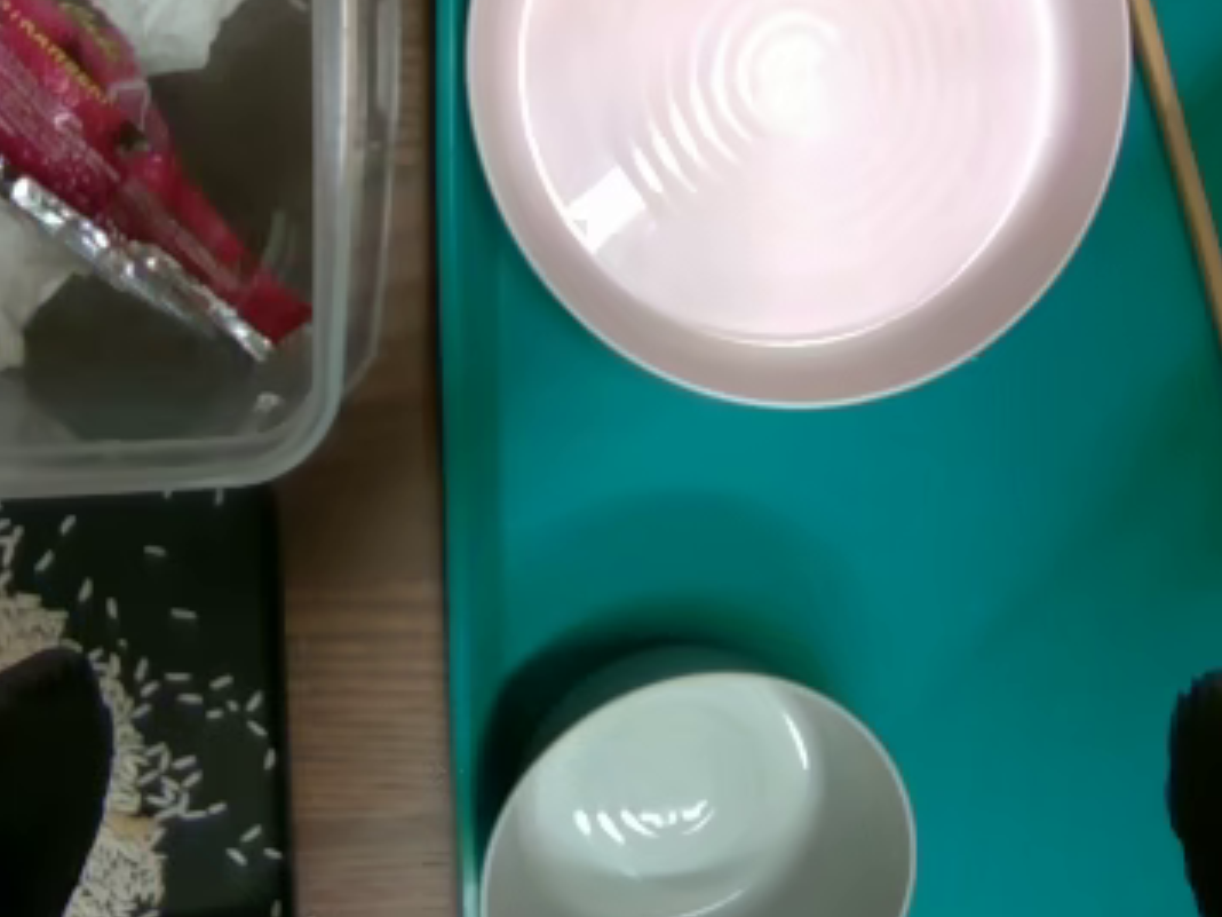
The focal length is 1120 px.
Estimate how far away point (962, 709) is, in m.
0.358
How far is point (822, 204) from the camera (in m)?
0.323
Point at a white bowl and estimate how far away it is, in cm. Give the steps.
Pixel: (705, 815)
Edges: (506, 803), (907, 803)
Apparent size = 907 - 506 = 401 px
Real size ≈ 11.4 cm
Distance = focal length * real size / apparent size = 1120 * 11.4 / 401 = 31.8 cm
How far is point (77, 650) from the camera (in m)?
0.303
